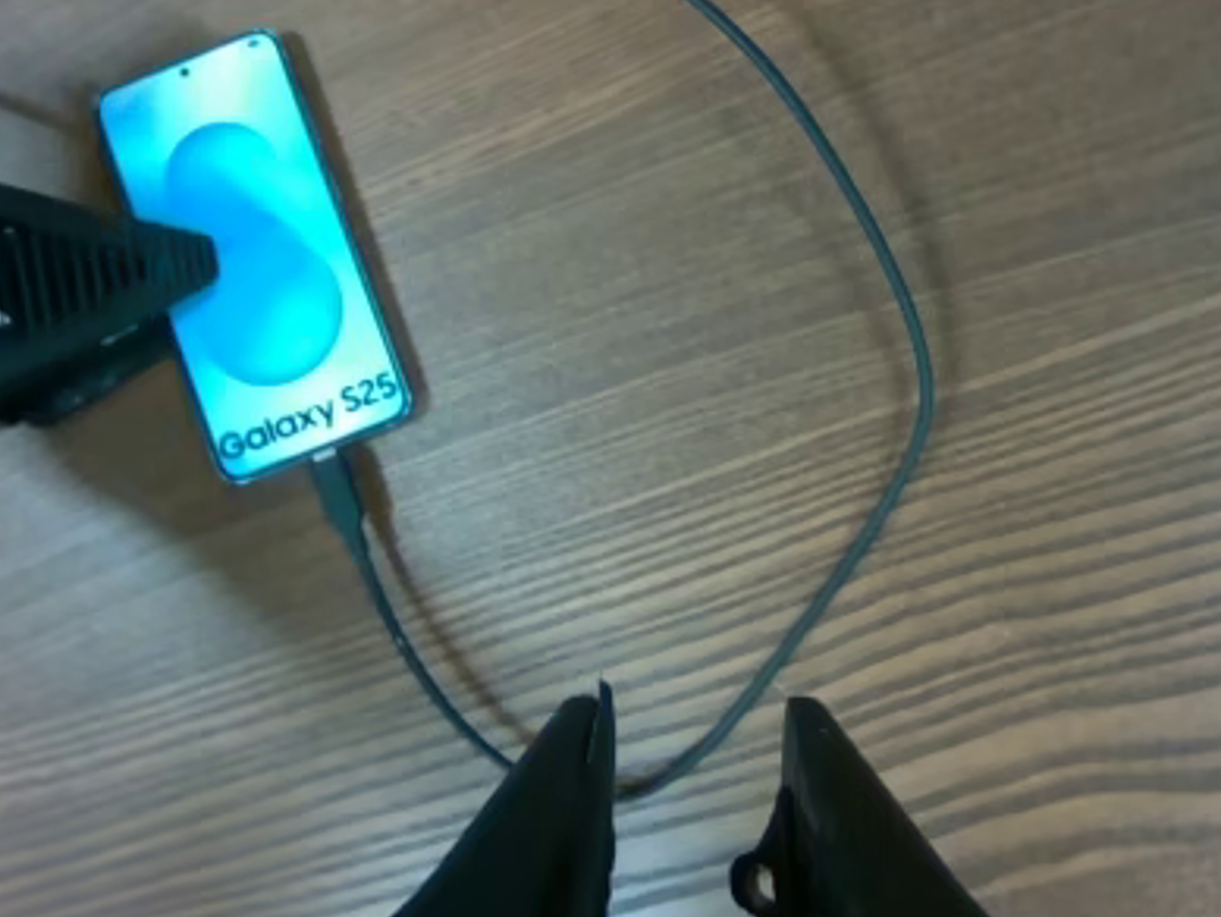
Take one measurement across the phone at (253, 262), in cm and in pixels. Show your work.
Real span ≈ 14.7 cm
Opposite edges: (179, 61), (321, 447)
Span in pixels = √((321 − 179)² + (447 − 61)²) = 411 px
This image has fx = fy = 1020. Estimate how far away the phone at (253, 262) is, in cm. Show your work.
Depth = focal length × real span / span in pixels = 1020 × 14.7 / 411 = 36.5 cm
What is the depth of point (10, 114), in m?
0.386
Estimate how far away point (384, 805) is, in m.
0.349
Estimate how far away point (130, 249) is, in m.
0.311
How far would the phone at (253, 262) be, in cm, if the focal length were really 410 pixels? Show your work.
Depth = focal length × real span / span in pixels = 410 × 14.7 / 411 = 14.7 cm
